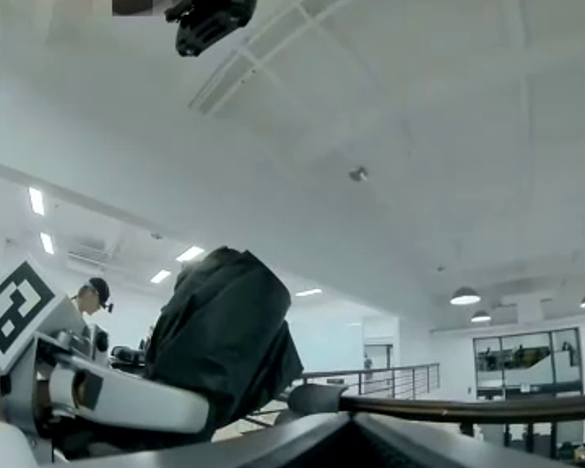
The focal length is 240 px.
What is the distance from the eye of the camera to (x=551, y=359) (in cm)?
357.9

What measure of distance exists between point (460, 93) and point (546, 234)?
11.434ft

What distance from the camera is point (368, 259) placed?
13.265 ft

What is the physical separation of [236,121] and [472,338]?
7.148 m

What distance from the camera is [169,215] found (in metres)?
2.182

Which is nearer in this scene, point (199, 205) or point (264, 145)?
point (199, 205)

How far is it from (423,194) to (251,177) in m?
2.431

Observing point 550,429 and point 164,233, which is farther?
point 550,429

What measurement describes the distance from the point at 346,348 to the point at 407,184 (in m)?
3.919

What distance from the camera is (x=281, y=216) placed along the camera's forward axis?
3042 millimetres

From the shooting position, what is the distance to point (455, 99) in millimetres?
2131

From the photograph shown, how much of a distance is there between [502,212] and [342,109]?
3041 millimetres

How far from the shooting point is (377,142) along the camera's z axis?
2.849 m

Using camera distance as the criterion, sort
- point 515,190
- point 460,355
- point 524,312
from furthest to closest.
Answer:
point 460,355 → point 524,312 → point 515,190

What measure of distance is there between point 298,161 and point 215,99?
1.274 meters

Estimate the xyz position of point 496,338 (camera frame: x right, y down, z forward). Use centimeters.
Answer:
(551.4, 268.4, 471.4)

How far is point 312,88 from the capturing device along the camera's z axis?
2424mm

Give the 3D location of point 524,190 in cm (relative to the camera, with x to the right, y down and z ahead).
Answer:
(333.5, -86.1, 267.7)

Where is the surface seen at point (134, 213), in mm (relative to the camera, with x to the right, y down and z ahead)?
(-1303, -208, 1985)

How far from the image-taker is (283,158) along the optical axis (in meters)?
3.204

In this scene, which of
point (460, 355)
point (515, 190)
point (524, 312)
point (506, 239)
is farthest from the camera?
point (460, 355)

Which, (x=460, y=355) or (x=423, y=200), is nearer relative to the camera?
(x=423, y=200)

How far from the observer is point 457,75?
1.923m
